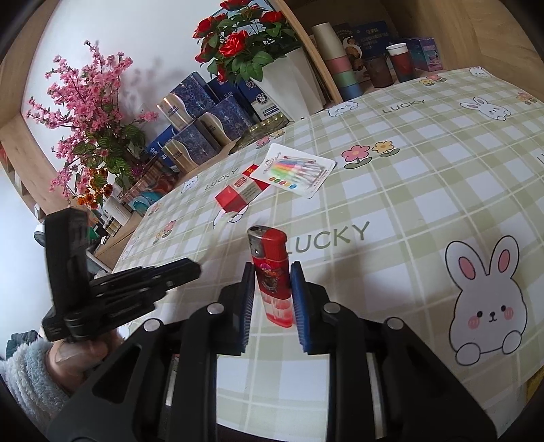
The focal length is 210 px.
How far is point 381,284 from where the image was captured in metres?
0.134

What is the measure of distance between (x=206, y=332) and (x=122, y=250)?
4.589 feet

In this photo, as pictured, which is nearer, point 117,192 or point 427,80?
point 427,80

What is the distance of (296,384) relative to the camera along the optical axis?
113 millimetres

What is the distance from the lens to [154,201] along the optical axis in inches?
30.42

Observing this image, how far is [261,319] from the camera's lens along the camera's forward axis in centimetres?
16.8

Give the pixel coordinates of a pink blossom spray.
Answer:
[85, 112]

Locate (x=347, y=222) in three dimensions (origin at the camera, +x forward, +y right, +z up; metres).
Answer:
(0.192, 0.072, -0.004)

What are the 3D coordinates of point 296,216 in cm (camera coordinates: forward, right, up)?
(23.6, 2.8, 0.1)

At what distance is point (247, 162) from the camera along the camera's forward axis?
1.454 feet

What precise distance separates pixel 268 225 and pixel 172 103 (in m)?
0.717

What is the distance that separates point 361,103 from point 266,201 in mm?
305

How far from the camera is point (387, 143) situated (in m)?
0.236

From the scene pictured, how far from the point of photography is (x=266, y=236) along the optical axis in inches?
4.35

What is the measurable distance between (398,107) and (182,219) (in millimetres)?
486

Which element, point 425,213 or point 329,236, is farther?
point 329,236

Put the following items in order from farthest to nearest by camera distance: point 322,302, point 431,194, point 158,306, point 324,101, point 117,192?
1. point 117,192
2. point 324,101
3. point 158,306
4. point 431,194
5. point 322,302

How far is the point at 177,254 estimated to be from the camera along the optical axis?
0.329 metres
